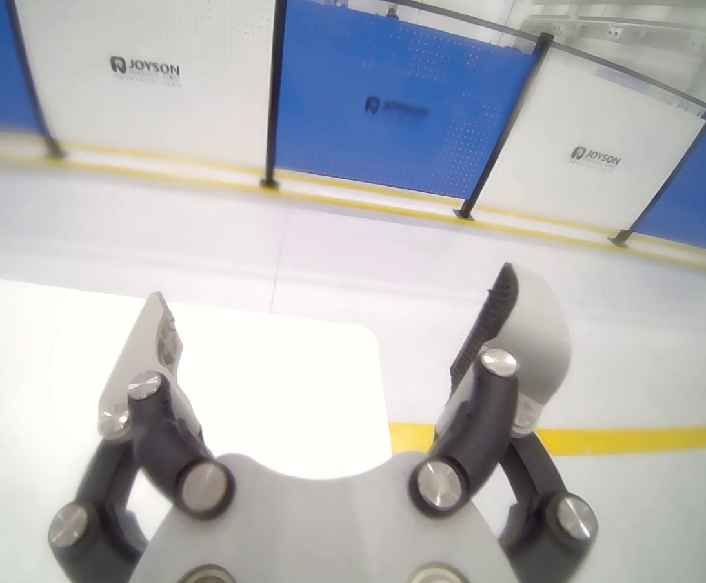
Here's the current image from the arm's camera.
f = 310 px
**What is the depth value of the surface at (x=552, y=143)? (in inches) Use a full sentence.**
Looking through the camera, the surface at (x=552, y=143) is about 77.5 inches away.

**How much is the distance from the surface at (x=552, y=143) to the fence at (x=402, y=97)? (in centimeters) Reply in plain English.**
Straight-line distance, the surface at (x=552, y=143) to the fence at (x=402, y=97): 105.3 centimeters.

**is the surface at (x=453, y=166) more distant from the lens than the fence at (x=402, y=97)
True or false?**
true

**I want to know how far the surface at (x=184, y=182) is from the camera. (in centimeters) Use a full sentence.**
The surface at (x=184, y=182) appears at a camera distance of 174.6 centimeters.

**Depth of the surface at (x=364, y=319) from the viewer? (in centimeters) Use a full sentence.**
The distance between the lens and the surface at (x=364, y=319) is 134.3 centimeters.

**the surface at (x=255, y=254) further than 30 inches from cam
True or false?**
true

